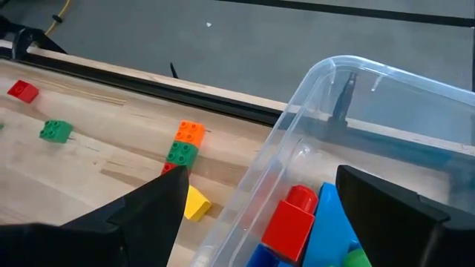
**Question:** What's the planar correction from the current tool axis to the red brick located at <286, 222>? Use centimeters.
**Answer:** Right: 2.6 cm; down: 8.3 cm.

**Question:** What is the forward (approach-axis) distance from the jaw tips to the red brick located at <286, 222>? Use centimeters.
**Answer:** Roughly 6.4 cm.

